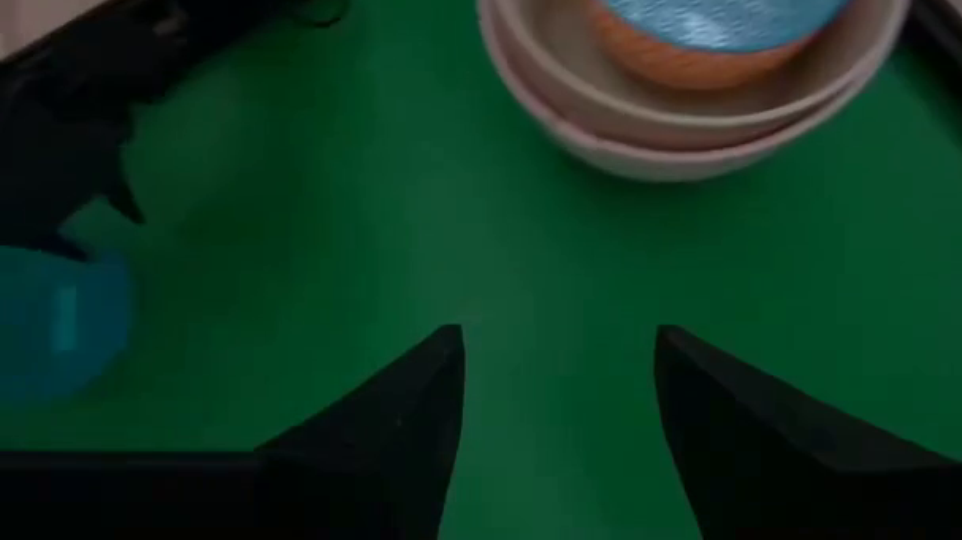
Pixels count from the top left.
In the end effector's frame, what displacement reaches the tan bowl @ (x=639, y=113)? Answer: right: 0.040 m, up: 0.038 m and forward: 0.112 m
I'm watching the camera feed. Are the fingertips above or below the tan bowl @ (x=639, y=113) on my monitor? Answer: below
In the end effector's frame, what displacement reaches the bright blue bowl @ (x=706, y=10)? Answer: right: 0.071 m, up: 0.077 m and forward: 0.139 m
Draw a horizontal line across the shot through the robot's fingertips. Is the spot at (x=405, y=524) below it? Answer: yes
